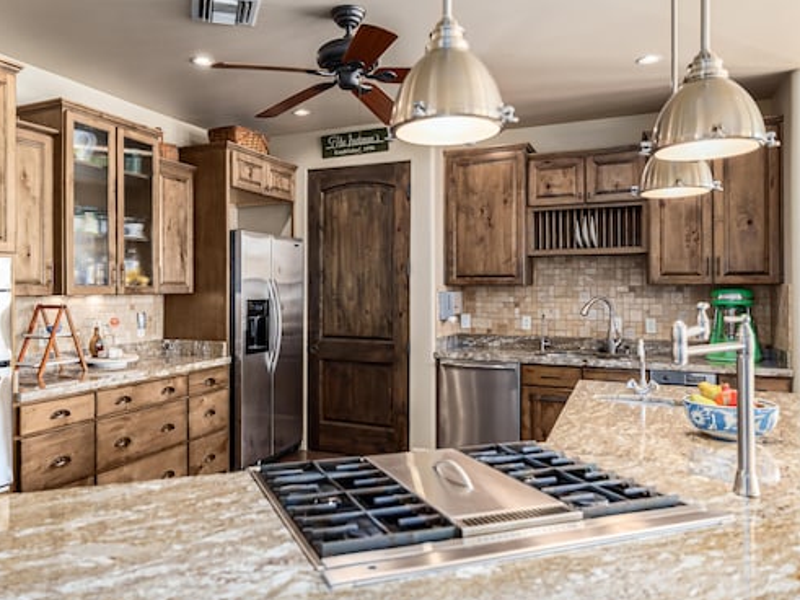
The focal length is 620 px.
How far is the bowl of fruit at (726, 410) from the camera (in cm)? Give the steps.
Edge pixels: (684, 398), (773, 429)
Real size ≈ 30.1 cm
Size in pixels = √((773 - 684)² + (429 - 398)²) = 94 px
Distance = focal length × real size / size in pixels = 620 × 30.1 / 94 = 198.5 cm
